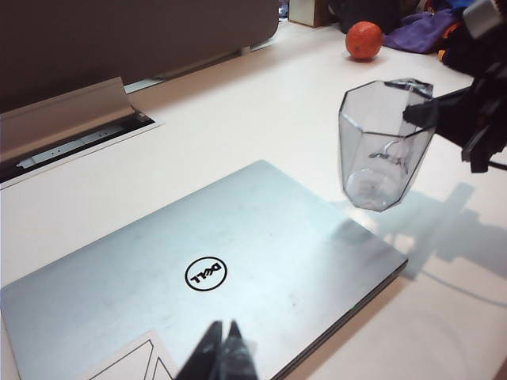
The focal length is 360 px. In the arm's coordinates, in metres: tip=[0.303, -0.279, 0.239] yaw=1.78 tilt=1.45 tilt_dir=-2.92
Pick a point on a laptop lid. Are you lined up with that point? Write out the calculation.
Laptop lid: at (238, 253)
Where the gripper would land if lowered straight down: below the picture
Gap right in the picture ~ -0.027 m
Gap up in the picture ~ 0.199 m
Picture right, in the arm's axes = (cos(yaw), sin(yaw)) = (cos(1.78), sin(1.78)) = (-0.208, 0.978)
Picture up, in the arm's axes = (-sin(yaw), cos(yaw)) = (-0.978, -0.208)
Move = gap right * picture right + gap up * picture up = -0.027 * (-0.208, 0.978) + 0.199 * (-0.978, -0.208) = (-0.189, -0.068) m
Goal = tip + move = (0.303, -0.279) + (-0.189, -0.068) = (0.114, -0.347) m
Length of the move = sqrt((-0.189)**2 + (-0.068)**2) = 0.201 m
Lined up (within 0.02 m)? 0.201 >= 0.02, so no
